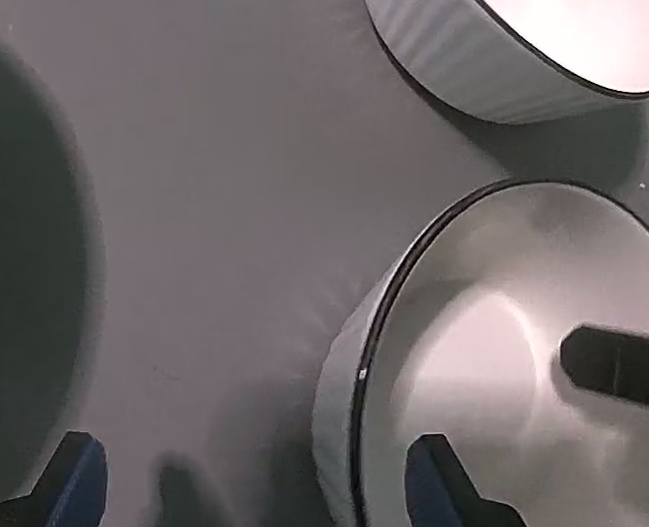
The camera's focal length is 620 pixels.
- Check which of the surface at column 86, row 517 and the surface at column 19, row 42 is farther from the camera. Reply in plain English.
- It's the surface at column 19, row 42.
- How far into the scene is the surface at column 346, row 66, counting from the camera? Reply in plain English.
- Somewhere near 17.5 cm.
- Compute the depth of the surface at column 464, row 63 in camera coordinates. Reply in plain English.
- Approximately 15.6 cm.
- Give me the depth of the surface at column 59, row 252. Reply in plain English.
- The surface at column 59, row 252 sits about 13.8 cm away.
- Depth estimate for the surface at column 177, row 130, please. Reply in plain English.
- About 15.4 cm from the camera.
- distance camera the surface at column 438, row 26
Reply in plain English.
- It's roughly 15.1 cm from the lens.
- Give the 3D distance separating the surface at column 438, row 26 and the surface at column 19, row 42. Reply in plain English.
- My estimate is 10.9 cm.
